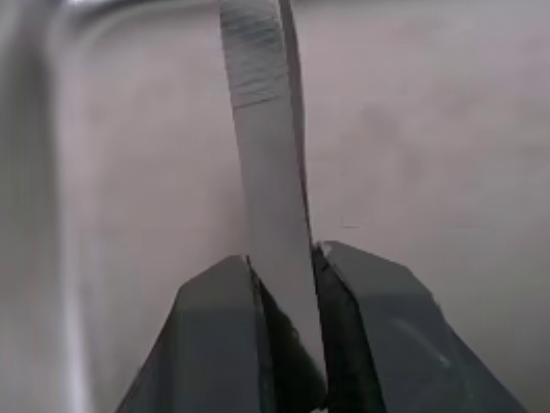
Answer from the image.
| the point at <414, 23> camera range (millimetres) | 170 |
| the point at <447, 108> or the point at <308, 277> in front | point at <308, 277> |
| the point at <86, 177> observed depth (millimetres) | 140 |
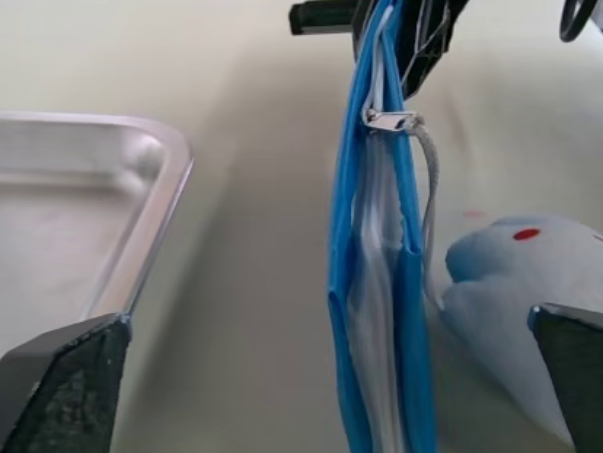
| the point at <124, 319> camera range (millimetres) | 98 |
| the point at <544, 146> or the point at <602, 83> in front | point at <544, 146> |
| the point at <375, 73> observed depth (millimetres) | 147 |
